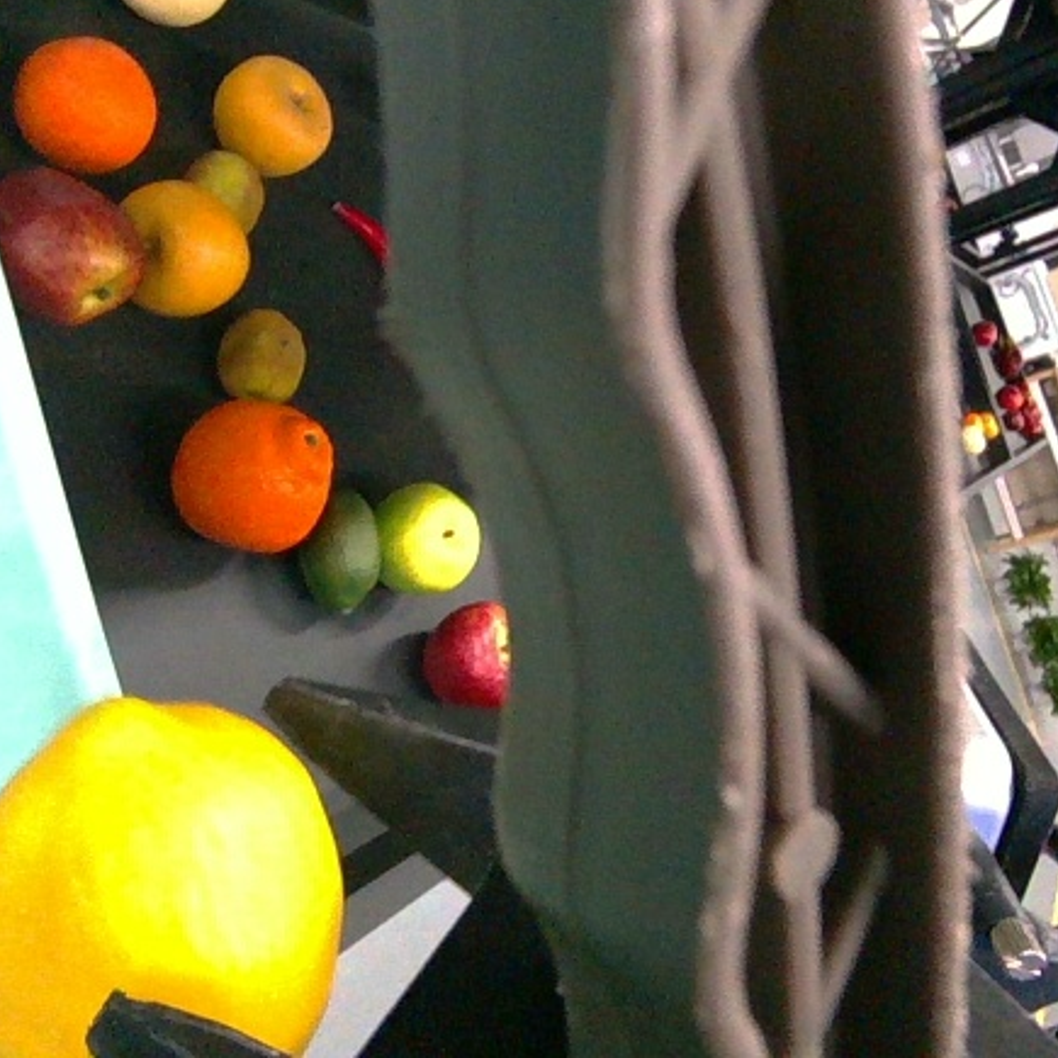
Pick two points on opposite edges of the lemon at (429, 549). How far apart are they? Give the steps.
Actual size ~ 7.5 cm
Edges: (424, 482), (433, 591)
Apparent size = sqrt((433 - 424)**2 + (591 - 482)**2) = 109 px
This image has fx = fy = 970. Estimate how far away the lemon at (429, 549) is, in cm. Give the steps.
Distance from the camera = focal length * actual size / apparent size = 970 * 7.5 / 109 = 66.7 cm
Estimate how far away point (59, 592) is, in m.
0.18
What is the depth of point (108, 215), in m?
0.51
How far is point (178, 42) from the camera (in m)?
0.67
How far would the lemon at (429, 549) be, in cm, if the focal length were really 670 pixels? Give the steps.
Distance from the camera = focal length * actual size / apparent size = 670 * 7.5 / 109 = 46.1 cm
